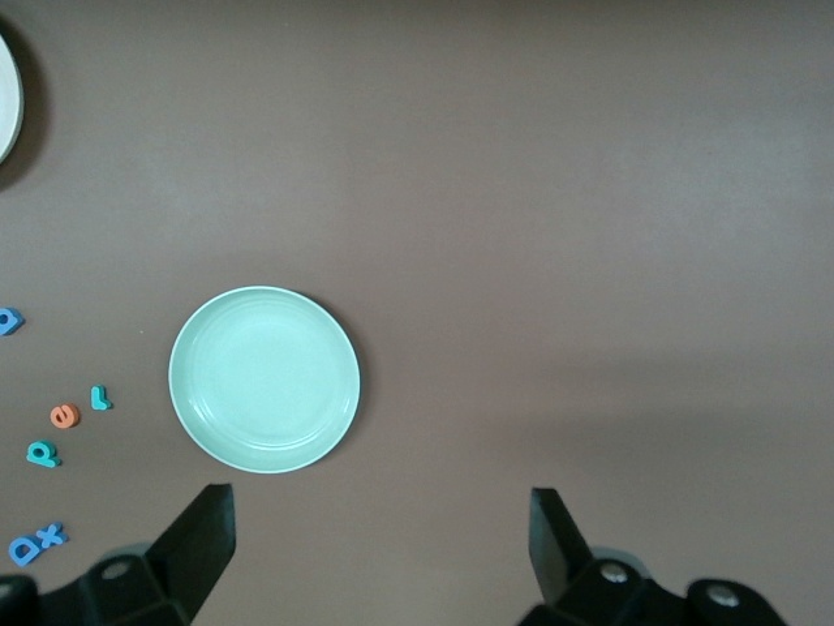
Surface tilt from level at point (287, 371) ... 1 deg
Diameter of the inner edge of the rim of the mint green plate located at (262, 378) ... 18.8 centimetres
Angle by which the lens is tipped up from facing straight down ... 6 deg
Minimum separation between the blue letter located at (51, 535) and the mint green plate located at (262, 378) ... 19.9 centimetres
